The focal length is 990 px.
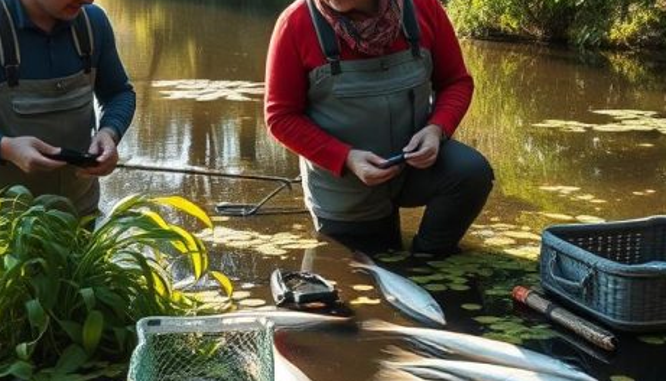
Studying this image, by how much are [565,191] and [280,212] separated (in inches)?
63.3

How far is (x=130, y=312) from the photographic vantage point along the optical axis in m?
3.38

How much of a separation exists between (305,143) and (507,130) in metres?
3.62

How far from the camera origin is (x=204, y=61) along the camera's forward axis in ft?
37.1

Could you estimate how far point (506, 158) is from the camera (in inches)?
256

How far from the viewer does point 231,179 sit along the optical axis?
6077 mm

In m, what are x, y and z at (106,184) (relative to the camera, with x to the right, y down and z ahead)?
(-1.36, -0.04, 6.00)

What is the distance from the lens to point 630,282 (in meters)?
3.39

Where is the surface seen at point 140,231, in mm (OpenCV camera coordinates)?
(-680, 143, 3554)

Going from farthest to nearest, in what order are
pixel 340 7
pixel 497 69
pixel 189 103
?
pixel 497 69 > pixel 189 103 > pixel 340 7

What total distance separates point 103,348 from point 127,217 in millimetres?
449

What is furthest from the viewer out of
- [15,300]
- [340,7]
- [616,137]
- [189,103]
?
[189,103]

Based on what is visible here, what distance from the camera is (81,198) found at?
3987 millimetres

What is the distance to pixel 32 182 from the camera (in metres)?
3.80

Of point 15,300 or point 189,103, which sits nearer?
point 15,300

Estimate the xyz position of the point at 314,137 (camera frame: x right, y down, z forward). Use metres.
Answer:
(-0.08, -0.22, 4.05)

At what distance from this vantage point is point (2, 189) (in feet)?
12.1

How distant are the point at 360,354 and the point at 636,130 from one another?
4455mm

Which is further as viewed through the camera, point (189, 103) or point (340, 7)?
point (189, 103)

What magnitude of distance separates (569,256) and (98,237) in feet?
5.45

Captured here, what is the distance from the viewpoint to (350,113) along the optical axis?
4124mm

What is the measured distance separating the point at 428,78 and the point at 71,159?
157cm
